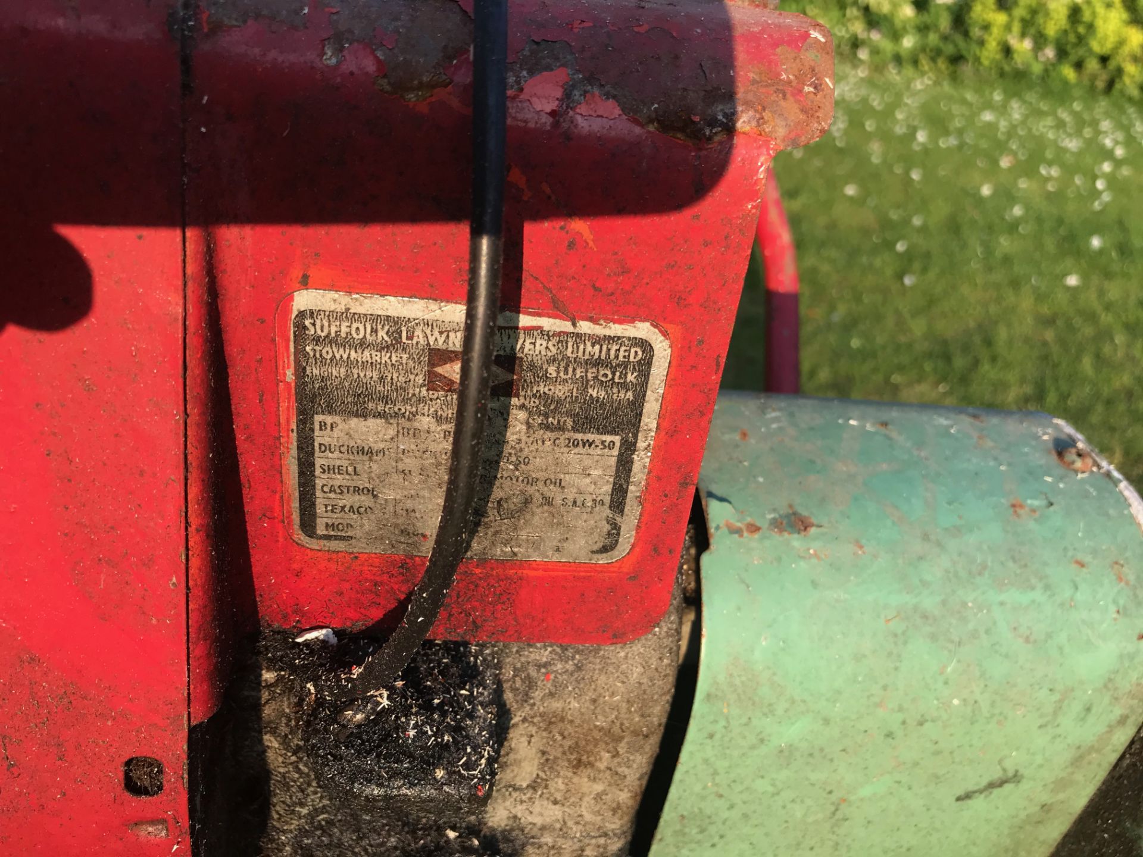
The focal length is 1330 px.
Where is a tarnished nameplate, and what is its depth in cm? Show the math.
Location: (412, 414)
Endpoints: (288, 410), (652, 441)
Span in the image = √((652 - 288)² + (441 - 410)²) = 365 px
Physical span ≈ 7.4 cm
Distance from the camera = focal length · physical span / span in the image = 1330 · 7.4 / 365 = 27.0 cm
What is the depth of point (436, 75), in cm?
24.1
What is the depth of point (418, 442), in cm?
27.0
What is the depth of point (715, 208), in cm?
25.2
